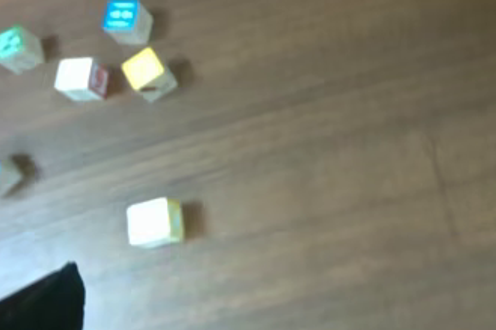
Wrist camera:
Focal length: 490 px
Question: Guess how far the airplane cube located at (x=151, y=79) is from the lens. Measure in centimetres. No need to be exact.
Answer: 42 cm.

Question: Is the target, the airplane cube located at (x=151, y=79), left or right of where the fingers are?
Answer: Left.

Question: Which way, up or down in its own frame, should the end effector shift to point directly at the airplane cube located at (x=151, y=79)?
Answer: Down.

